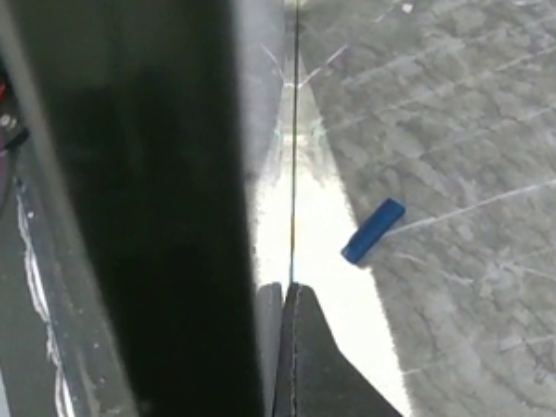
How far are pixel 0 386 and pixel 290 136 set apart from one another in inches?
10.76

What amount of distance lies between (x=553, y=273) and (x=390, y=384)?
0.096 metres

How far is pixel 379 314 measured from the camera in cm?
37.8

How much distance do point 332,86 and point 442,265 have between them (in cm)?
14.1

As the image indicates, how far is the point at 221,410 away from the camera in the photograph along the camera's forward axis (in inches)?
2.44

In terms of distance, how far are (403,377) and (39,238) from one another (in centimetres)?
31.4

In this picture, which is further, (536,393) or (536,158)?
(536,158)

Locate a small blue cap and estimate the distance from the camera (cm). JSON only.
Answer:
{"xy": [373, 230], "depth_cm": 39.3}

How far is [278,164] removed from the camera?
446 millimetres

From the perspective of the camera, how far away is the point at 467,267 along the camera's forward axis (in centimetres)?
36.0

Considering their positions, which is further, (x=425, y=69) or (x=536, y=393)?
(x=425, y=69)

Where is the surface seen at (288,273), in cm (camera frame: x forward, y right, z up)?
(41.6, 0.6, -3.7)

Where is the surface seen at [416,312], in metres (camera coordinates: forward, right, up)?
(0.367, 0.070, -0.053)

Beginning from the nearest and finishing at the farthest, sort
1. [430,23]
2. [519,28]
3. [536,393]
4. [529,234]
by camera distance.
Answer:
[536,393] → [529,234] → [519,28] → [430,23]

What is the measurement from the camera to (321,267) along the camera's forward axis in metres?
0.407

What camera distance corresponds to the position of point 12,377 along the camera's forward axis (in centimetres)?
51.6

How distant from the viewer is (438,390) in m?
0.347

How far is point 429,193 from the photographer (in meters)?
0.386
